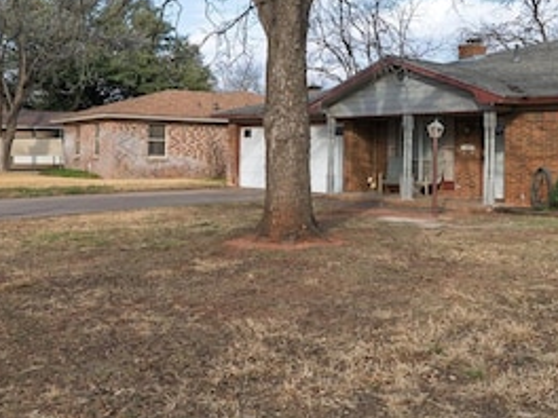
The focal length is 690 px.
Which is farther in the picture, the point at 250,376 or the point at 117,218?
the point at 117,218

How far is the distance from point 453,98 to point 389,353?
12.2 meters

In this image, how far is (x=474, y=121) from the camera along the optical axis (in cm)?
1763

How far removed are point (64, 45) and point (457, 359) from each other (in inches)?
950

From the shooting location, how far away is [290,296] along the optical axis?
6312mm

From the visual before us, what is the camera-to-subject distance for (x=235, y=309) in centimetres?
589

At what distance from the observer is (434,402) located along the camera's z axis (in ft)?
12.3

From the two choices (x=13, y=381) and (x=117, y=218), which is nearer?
(x=13, y=381)

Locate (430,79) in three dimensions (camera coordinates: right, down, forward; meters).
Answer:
(3.62, -3.10, 16.18)

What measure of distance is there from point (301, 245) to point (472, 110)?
27.0 feet

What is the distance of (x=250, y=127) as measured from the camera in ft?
77.7

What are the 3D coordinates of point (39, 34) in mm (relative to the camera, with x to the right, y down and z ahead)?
(-10567, -7744, 31097)

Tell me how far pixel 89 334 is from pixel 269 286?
2025 millimetres

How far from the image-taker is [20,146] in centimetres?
4419

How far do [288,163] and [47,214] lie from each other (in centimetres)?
776

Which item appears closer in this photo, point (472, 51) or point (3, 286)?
point (3, 286)

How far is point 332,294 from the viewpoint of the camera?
6384mm

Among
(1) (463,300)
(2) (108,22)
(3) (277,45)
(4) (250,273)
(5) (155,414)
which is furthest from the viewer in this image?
(2) (108,22)

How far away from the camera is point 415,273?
7.37 m

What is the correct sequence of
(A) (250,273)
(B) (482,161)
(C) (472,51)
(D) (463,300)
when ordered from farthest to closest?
(C) (472,51), (B) (482,161), (A) (250,273), (D) (463,300)

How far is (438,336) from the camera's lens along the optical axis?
16.2ft

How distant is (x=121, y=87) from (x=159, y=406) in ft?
138

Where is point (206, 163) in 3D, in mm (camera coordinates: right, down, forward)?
(-3231, -2060, 31288)
